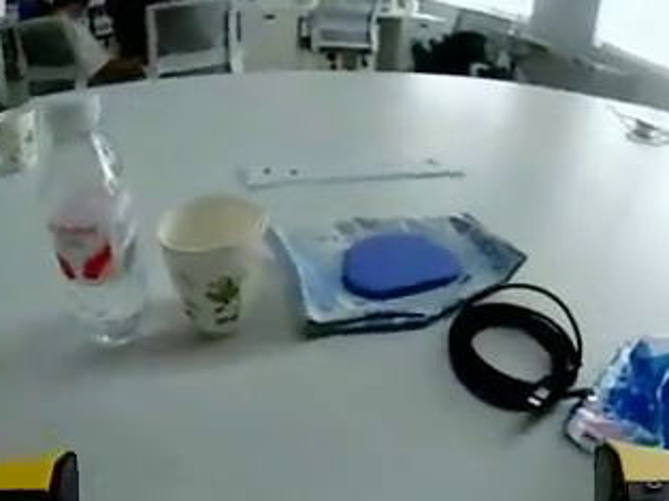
Moving straight at a fixed speed, which of the crinkled blue packet @ (646, 395) or the white strip would take the camera fewer seconds to touch?
Answer:
the crinkled blue packet
To tow the crinkled blue packet @ (646, 395) over to the paper cup, which way should the robot drag it, right or left?
Answer:
left
If this photo were flipped vertically, which side of the crinkled blue packet @ (646, 395) would the blue pouch appear on, left or right?
Answer:
left
From the camera's view, to catch the paper cup before it topples sideways into the blue pouch, put the support on its left or right side?
Answer:
right
Someone ordered these by distance from the lens, farthest first: the paper cup, then the white strip. Is that wrong or correct?
Answer:
wrong
